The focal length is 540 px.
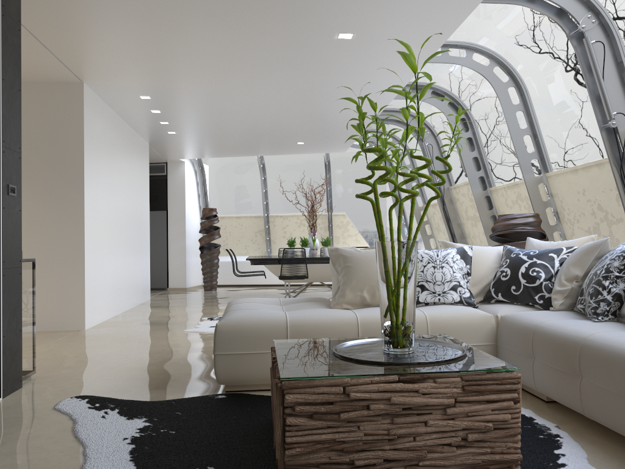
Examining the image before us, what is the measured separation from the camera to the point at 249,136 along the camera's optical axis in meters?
9.59

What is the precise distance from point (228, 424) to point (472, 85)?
5.92m

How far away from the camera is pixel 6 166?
348 centimetres

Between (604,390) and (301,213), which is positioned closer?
(604,390)

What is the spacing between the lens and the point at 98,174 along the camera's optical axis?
6909mm

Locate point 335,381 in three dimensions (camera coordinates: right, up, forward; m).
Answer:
(0.09, -0.56, 2.07)

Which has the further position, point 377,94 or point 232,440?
point 377,94

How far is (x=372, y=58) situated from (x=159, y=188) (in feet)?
25.6

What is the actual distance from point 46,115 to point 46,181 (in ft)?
2.53

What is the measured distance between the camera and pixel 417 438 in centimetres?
209

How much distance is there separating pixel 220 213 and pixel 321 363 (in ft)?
37.2

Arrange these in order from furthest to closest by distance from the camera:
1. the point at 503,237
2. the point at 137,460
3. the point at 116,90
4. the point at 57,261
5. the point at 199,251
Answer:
the point at 199,251, the point at 116,90, the point at 57,261, the point at 503,237, the point at 137,460

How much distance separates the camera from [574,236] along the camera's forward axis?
6134mm

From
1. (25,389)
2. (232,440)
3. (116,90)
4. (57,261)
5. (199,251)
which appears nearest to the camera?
(232,440)

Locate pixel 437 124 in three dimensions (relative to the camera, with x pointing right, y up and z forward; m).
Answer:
(2.08, 1.83, 8.99)

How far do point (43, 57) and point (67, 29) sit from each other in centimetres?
87

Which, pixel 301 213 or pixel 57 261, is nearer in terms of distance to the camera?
pixel 57 261

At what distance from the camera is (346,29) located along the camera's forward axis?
493 centimetres

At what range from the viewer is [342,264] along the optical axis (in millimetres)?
4062

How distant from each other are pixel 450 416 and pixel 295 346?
87 cm

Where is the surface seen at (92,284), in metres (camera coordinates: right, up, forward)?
(-2.68, -0.61, 6.59)

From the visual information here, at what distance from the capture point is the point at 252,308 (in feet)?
12.9

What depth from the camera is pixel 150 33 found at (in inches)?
196
